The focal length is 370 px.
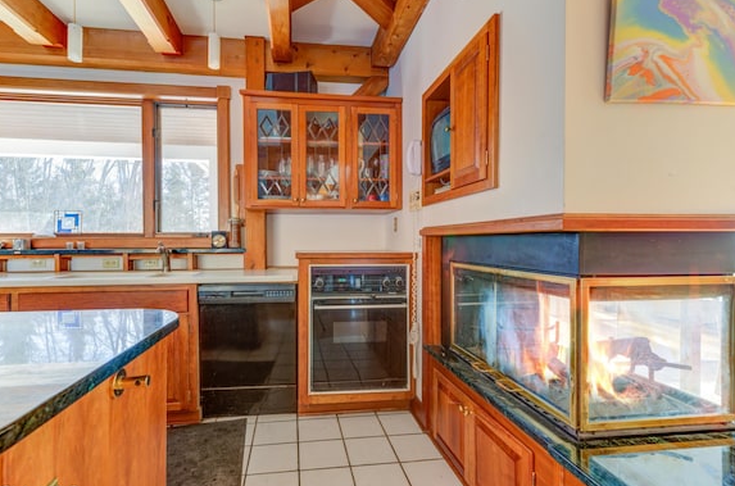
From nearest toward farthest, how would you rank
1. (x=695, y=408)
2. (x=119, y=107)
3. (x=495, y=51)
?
1. (x=695, y=408)
2. (x=495, y=51)
3. (x=119, y=107)

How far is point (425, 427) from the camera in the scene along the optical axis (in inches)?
90.1

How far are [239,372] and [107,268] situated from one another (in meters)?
1.43

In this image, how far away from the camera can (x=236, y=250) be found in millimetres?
3038

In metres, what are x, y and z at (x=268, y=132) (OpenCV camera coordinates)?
(-0.74, -0.82, 2.78)

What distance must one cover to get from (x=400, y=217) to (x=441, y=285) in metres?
0.83

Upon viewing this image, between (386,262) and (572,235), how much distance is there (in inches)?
59.0

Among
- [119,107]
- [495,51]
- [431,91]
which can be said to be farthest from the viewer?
[119,107]

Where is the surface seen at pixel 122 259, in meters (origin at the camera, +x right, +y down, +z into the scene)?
(-1.93, 0.13, 2.90)

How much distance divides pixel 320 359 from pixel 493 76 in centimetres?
195

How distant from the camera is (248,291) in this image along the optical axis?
7.97 ft

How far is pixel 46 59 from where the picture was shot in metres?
2.73

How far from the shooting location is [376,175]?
2.91 meters

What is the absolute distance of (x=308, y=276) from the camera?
247cm

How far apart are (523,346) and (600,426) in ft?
1.25

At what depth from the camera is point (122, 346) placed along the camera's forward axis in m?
0.93

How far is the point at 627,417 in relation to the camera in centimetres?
115

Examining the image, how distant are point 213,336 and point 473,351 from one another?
1.62m

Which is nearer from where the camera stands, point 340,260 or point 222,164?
point 340,260

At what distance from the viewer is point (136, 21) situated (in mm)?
2372

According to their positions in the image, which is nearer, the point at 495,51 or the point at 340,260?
the point at 495,51

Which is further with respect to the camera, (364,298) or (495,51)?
(364,298)

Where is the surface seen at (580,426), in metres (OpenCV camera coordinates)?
(0.63, 0.54, 1.12)
